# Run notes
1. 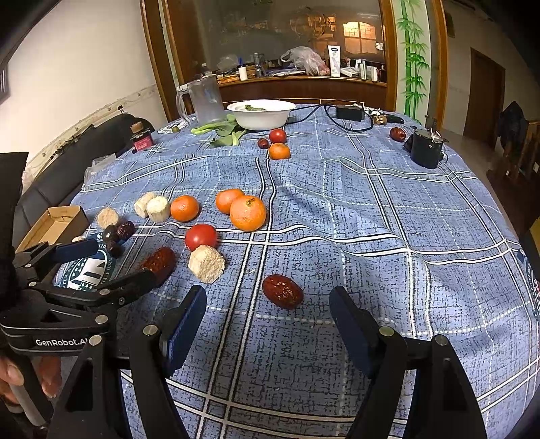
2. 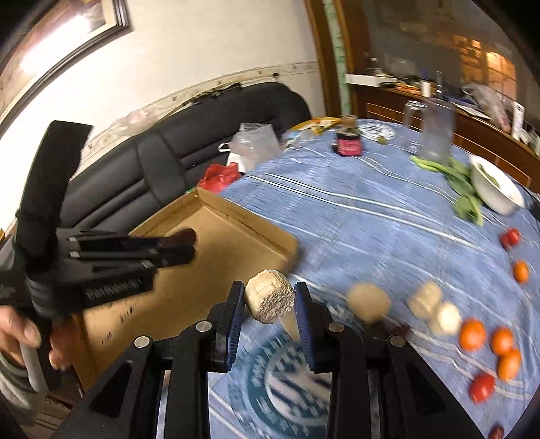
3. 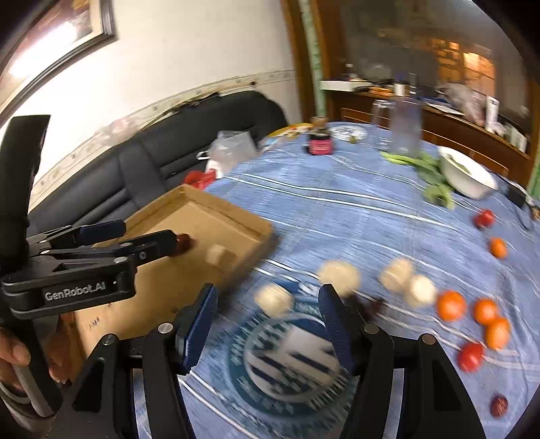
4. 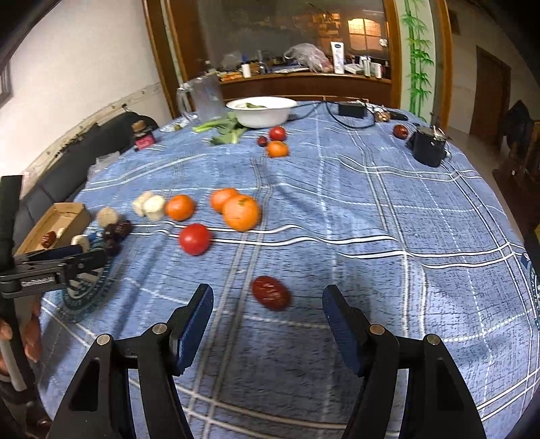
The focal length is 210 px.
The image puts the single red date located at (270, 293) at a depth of 14.1 cm.
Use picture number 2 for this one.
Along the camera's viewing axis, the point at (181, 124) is 90.6 cm out.
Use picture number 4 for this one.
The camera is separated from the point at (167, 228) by 22.6 cm.
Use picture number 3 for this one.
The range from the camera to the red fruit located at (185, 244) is 26.0 cm.
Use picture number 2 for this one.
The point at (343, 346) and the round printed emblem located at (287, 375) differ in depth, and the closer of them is the point at (343, 346).
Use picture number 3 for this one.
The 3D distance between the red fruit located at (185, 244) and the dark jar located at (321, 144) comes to 34.6 cm.
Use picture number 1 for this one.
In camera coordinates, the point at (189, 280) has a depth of 17.6 cm.
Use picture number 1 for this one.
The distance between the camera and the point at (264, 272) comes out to 17.4 cm.
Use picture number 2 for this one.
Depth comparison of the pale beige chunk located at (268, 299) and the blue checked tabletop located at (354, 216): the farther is the blue checked tabletop.
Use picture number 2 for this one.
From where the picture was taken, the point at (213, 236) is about 28.5 cm away.
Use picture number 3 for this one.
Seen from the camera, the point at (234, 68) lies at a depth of 108.2 cm.
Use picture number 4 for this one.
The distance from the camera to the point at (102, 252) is 16.5 cm.
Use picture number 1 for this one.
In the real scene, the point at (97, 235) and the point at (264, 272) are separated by 27.3 cm, point to point.
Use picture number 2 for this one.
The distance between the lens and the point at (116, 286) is 8.7 cm.
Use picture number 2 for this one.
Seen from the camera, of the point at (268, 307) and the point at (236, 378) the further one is the point at (236, 378).
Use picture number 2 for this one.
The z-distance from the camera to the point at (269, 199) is 33.7 cm.
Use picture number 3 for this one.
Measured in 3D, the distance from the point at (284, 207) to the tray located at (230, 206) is 8.7 cm.
